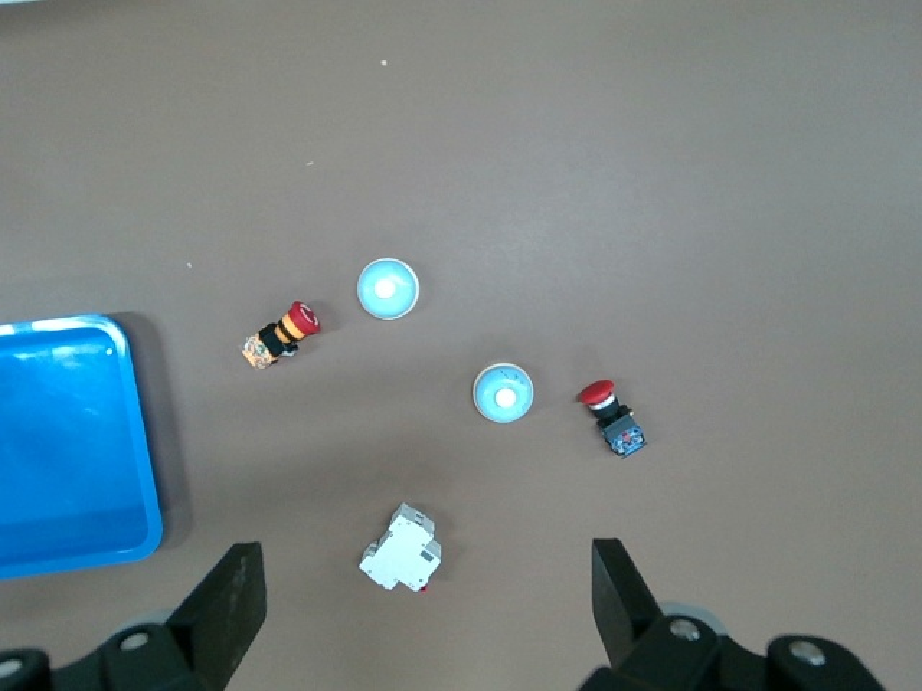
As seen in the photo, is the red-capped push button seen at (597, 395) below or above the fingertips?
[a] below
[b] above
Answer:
[b]
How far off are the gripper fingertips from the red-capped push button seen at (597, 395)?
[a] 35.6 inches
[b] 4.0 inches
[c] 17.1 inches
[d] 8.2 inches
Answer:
[c]
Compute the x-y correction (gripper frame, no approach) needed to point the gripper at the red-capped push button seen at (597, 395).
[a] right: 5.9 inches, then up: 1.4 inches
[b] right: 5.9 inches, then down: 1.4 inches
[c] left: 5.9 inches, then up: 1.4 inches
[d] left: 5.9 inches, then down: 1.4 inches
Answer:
[b]
